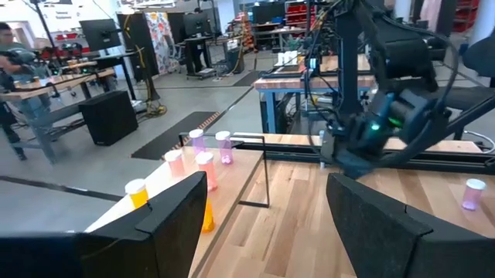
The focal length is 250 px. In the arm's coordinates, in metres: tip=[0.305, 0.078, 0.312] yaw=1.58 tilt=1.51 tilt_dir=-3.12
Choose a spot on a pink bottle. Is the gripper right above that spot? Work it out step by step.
Pink bottle: pixel (222, 136)
Going straight down, the gripper lands: below the image
Error right in the image ≈ -0.077 m
Error up in the image ≈ 0.344 m
Image right, in the arm's axes = (cos(yaw), sin(yaw)) = (cos(1.58), sin(1.58)) = (-0.009, 1.000)
Image up, in the arm's axes = (-sin(yaw), cos(yaw)) = (-1.000, -0.009)
Move = error right × image right + error up × image up = -0.077 × (-0.009, 1.000) + 0.344 × (-1.000, -0.009) = (-0.343, -0.080) m
New position = tip + move = (0.305, 0.078) + (-0.343, -0.080) = (-0.038, -0.002) m
Length of the move = √((-0.343)² + (-0.080)²) = 0.352 m
Lined up (within 0.02 m)? 0.352 ≥ 0.02, so no
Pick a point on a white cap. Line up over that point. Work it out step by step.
White cap: pixel (136, 185)
Going straight down, the gripper lands: below the image
Error right in the image ≈ -0.183 m
Error up in the image ≈ 0.200 m
Image right, in the arm's axes = (cos(yaw), sin(yaw)) = (cos(1.58), sin(1.58)) = (-0.009, 1.000)
Image up, in the arm's axes = (-sin(yaw), cos(yaw)) = (-1.000, -0.009)
Move = error right × image right + error up × image up = -0.183 × (-0.009, 1.000) + 0.200 × (-1.000, -0.009) = (-0.198, -0.185) m
New position = tip + move = (0.305, 0.078) + (-0.198, -0.185) = (0.107, -0.107) m
Length of the move = √((-0.198)² + (-0.185)²) = 0.271 m
Lined up already (within 0.02 m)? 0.271 ≥ 0.02, so no
